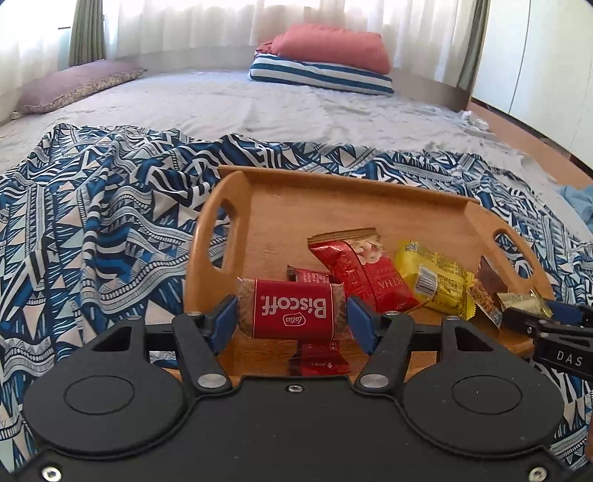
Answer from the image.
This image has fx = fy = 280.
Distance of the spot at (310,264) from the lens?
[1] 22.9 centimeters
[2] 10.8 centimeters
[1]
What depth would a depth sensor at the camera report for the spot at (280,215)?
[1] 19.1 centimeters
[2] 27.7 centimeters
[2]
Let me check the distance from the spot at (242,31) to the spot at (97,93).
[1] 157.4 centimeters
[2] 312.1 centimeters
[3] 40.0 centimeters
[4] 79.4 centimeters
[4]
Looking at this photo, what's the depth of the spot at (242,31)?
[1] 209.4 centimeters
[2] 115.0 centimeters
[2]
